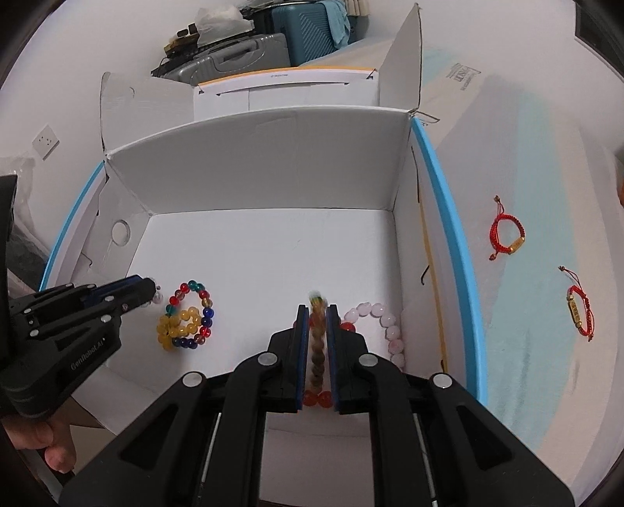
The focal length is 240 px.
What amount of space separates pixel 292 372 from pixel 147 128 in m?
0.372

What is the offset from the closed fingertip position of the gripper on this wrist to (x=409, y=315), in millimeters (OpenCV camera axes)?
(68, 10, 41)

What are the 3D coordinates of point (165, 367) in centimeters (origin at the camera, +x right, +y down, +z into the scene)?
(-15.1, 11.1, 18.2)

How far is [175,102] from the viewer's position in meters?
0.298

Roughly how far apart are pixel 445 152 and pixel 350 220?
21.9cm

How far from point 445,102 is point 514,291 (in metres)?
0.494

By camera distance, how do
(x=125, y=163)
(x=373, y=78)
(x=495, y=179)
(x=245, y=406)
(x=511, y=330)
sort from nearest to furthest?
(x=245, y=406)
(x=511, y=330)
(x=125, y=163)
(x=495, y=179)
(x=373, y=78)

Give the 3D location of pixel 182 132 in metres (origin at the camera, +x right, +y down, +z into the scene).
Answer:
(-0.127, -0.114, 0.176)

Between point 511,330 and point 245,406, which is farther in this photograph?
point 511,330

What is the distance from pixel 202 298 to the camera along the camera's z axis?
0.211 m

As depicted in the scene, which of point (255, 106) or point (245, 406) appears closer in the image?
point (245, 406)

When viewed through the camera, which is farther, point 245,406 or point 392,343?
point 392,343

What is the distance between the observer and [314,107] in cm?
16.1

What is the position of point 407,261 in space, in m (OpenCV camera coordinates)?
(0.073, 0.006, 0.189)

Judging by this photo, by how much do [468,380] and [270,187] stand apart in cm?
23.2

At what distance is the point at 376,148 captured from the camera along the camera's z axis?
0.615ft

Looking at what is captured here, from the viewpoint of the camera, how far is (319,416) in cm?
15.9

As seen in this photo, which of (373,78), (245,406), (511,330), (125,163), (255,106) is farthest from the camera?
(255,106)

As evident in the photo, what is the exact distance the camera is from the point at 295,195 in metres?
0.248

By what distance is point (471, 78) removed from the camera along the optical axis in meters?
0.535

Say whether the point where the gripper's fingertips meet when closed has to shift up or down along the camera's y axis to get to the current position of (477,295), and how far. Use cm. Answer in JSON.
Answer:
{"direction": "up", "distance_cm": 1.9}

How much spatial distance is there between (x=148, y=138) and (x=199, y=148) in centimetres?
6.3

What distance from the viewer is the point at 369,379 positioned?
70 mm

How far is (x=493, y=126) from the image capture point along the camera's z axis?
38.8 cm

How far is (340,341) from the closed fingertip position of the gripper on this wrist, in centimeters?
3.9

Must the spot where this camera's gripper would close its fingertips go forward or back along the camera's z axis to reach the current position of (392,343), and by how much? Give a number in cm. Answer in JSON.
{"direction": "forward", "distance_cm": 5.1}

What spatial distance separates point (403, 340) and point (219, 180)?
235 mm
